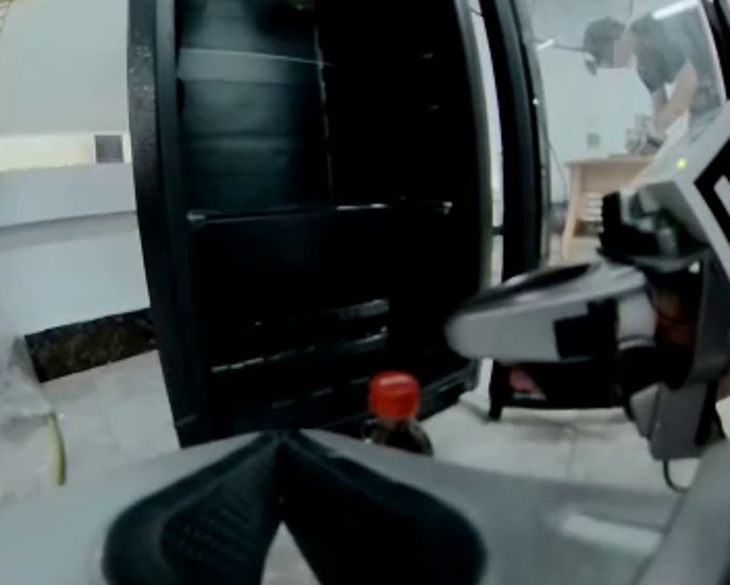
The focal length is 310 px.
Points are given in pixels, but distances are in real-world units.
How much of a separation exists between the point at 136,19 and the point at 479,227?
38.4cm

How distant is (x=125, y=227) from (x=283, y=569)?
0.570 metres

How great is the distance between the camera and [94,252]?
0.416 metres

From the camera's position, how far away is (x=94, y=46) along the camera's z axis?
44.0 cm

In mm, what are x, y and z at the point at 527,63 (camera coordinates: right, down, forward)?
(185, -231, 287)

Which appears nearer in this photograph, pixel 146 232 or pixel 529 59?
pixel 146 232

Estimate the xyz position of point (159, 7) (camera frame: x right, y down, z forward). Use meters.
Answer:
(-0.127, -0.203, 0.138)

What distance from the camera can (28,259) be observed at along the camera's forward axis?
31.9 centimetres

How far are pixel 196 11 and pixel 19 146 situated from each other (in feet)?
1.595

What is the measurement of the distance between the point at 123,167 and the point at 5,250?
257mm

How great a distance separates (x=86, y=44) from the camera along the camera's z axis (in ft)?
1.389

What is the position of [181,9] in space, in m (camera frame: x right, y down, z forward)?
(-0.267, -0.480, 0.348)

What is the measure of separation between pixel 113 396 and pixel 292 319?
34.6cm

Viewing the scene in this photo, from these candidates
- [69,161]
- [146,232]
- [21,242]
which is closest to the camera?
[146,232]

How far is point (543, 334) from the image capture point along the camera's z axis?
0.141 meters

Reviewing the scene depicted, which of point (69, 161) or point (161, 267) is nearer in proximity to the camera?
point (161, 267)

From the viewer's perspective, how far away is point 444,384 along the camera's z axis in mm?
393

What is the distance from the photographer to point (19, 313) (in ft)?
1.039

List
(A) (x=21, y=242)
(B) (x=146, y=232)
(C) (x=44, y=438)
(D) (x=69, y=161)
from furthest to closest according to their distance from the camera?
(D) (x=69, y=161), (A) (x=21, y=242), (C) (x=44, y=438), (B) (x=146, y=232)

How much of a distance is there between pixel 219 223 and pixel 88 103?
66.6 centimetres

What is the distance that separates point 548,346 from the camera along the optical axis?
14.1 cm

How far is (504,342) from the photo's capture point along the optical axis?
0.151 metres

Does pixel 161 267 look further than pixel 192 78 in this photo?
No
